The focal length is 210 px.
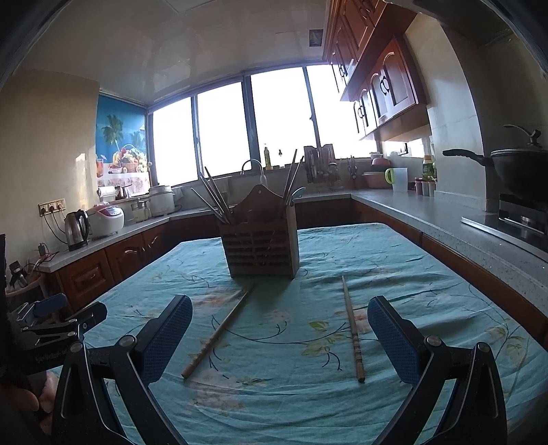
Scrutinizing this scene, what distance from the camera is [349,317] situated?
0.841 feet

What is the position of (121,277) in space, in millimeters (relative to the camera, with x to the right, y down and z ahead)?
(-962, 259, 1007)

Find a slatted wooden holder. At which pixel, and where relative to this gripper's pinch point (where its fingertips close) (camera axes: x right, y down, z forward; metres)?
[260, 249], offset (-0.037, -0.008, 0.279)

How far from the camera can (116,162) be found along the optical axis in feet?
5.258

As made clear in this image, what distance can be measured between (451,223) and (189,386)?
24.17 inches

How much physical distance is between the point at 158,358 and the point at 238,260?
368 millimetres

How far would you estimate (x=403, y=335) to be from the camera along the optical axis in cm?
6.6

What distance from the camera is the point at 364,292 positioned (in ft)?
1.016

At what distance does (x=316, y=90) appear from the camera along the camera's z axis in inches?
72.73

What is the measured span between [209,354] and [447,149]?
3.319ft

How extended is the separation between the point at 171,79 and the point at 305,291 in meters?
2.527

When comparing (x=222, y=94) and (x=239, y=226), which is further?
(x=222, y=94)

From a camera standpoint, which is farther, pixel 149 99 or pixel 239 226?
pixel 149 99

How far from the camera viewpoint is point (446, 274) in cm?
29.2

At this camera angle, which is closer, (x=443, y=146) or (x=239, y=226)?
(x=239, y=226)

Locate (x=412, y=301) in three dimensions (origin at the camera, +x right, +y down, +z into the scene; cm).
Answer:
(19.5, 9.7, 25.2)

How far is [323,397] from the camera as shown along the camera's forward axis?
0.477 ft

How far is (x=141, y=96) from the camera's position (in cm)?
172.1

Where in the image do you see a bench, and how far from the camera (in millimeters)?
[427, 274], 307 millimeters
